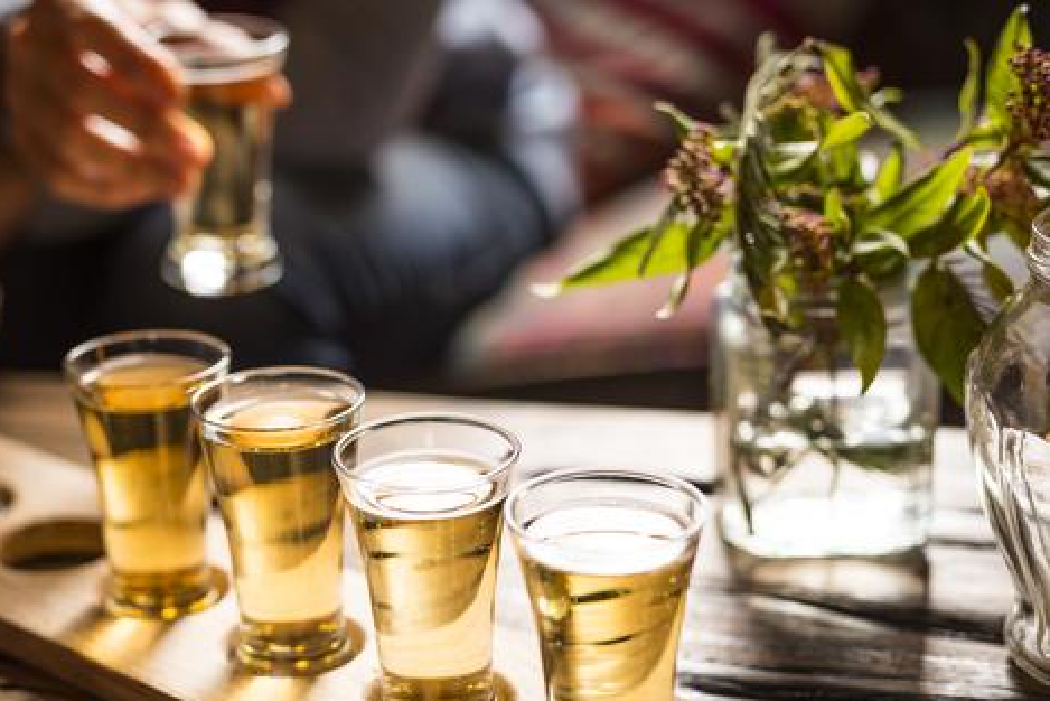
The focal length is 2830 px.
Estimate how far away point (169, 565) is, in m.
1.002
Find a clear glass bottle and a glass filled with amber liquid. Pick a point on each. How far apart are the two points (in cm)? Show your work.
Clear glass bottle: at (820, 435), depth: about 100.6 cm
Glass filled with amber liquid: at (610, 623), depth: about 83.0 cm
Difference across the image: about 10.7 cm
Depth difference = 100.6 - 83.0 = 17.6 cm
Distance = sqrt(difference across the image^2 + depth difference^2) = sqrt(10.7^2 + 17.6^2) = 20.6 cm
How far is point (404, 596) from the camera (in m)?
0.881
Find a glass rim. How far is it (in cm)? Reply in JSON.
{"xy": [610, 475], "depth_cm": 87.4}
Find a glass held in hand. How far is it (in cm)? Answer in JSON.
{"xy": [236, 162], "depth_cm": 113.8}
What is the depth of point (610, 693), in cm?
84.3
